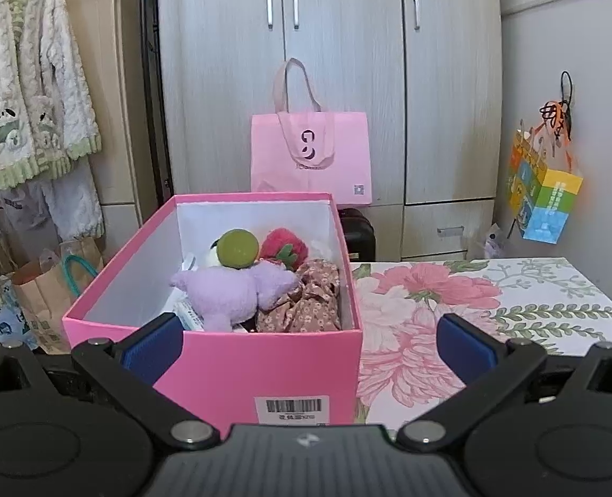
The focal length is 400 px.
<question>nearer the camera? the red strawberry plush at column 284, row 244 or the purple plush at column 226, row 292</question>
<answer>The purple plush</answer>
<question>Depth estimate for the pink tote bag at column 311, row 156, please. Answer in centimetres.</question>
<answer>100.0 cm</answer>
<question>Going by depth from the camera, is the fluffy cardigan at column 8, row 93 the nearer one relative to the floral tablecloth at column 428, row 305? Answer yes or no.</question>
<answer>No</answer>
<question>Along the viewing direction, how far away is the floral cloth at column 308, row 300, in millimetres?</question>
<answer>360 mm</answer>
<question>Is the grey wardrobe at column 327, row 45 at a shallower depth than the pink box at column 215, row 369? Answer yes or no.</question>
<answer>No</answer>
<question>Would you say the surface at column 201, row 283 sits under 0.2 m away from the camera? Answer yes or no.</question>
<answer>No</answer>
